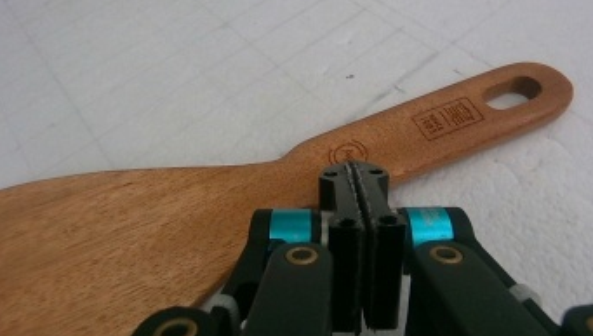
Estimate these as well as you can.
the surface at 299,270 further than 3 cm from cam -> yes
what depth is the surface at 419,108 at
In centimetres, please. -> 10.5 cm
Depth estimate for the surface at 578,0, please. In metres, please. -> 0.143 m
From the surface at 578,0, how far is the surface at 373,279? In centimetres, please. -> 14.6 cm
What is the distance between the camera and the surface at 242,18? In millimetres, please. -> 166 mm
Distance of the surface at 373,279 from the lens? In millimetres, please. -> 73 mm
